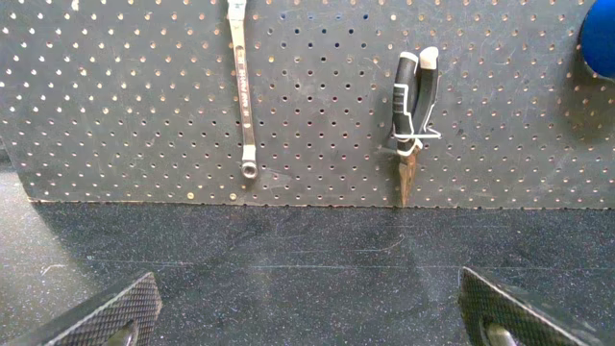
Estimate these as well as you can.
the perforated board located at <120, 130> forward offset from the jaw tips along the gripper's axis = 24.8 centimetres
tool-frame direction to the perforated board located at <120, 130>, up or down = down
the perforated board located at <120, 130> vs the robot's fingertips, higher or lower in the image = higher
